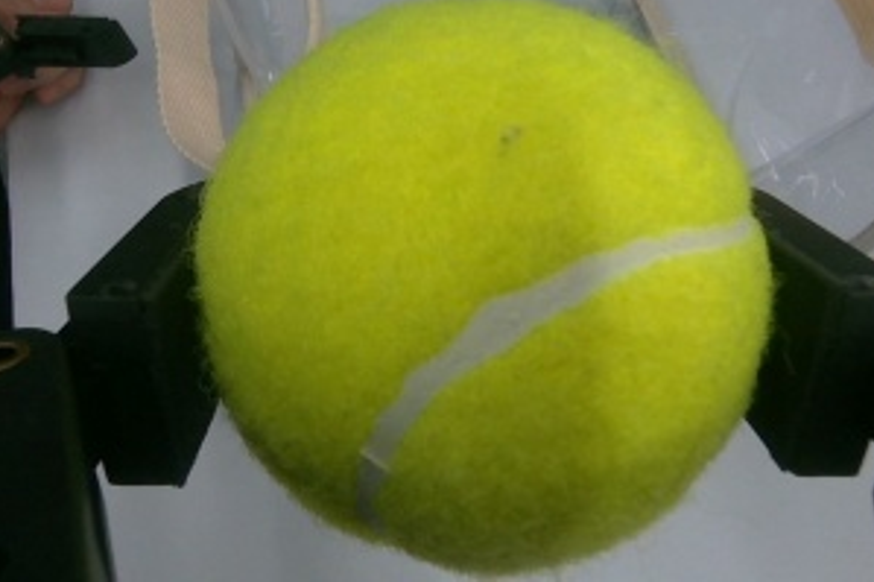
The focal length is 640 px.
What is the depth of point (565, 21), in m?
0.062
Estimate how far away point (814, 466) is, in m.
0.075
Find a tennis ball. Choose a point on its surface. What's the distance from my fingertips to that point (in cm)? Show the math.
Where the fingertips would meet: pixel (464, 267), depth ≈ 11.2 cm
Tennis ball: pixel (483, 276), depth ≈ 5.0 cm
Ahead = object depth − fingertip depth = 5.0 − 11.2 = -6.2 cm
Right of the fingertips ≈ -0.3 cm
Down from the fingertips ≈ -0.3 cm
Total distance = √(ahead² + right² + down²) = √((-6.2)² + (-0.3)² + (-0.3)²) = 6.2 cm
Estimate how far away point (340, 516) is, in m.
0.061
